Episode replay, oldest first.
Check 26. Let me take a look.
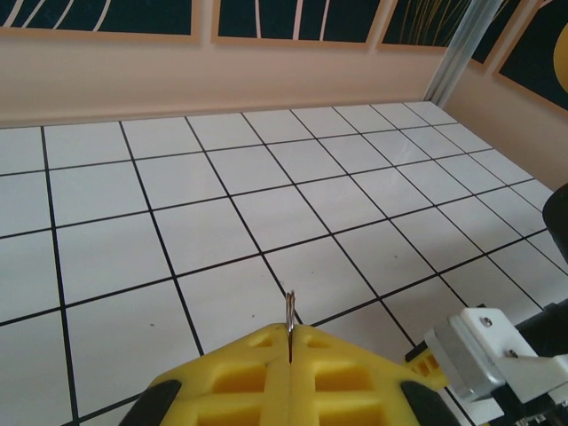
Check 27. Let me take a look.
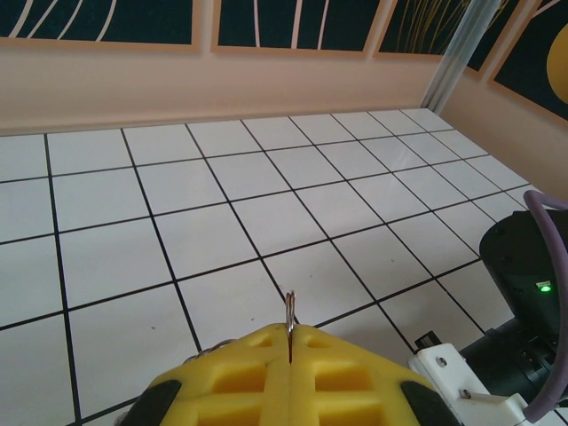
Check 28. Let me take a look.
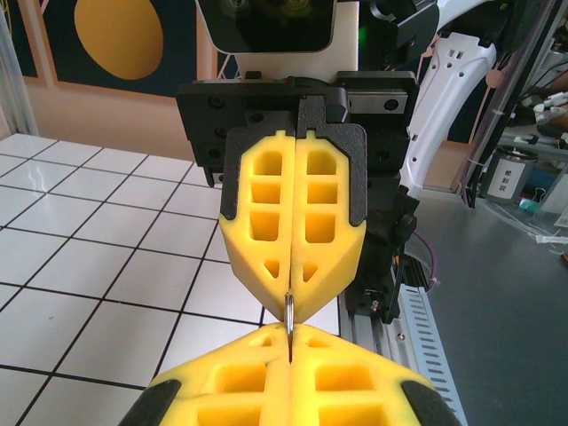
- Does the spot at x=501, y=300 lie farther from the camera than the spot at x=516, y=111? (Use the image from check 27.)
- No
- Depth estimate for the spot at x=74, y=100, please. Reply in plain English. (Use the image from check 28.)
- Close to 0.777 meters.
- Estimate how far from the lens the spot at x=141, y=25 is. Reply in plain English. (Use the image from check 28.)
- The spot at x=141, y=25 sits about 0.684 meters away.
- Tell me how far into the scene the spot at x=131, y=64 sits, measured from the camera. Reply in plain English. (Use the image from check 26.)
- Depth: 0.523 meters.
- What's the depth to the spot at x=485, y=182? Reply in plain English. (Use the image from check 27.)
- About 0.650 meters.
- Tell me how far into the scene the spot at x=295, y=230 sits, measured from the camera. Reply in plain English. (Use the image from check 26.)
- 0.442 meters, roughly.
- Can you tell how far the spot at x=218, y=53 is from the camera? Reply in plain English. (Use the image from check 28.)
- Approximately 0.702 meters.
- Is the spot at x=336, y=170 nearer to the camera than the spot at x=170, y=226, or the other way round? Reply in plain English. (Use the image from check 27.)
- I'd say the spot at x=170, y=226.
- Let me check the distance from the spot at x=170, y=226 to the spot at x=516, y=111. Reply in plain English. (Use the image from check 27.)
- Around 0.753 meters, point to point.
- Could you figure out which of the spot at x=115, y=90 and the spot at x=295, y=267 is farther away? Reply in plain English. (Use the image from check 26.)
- the spot at x=115, y=90
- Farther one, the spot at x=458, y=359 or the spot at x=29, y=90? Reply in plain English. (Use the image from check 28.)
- The spot at x=29, y=90, by depth.
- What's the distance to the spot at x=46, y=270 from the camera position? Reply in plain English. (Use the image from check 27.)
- Estimated at 0.343 meters.
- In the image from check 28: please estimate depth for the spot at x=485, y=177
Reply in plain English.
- I'd say 0.760 meters.
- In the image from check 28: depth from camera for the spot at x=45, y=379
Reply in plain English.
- 0.347 meters, roughly.
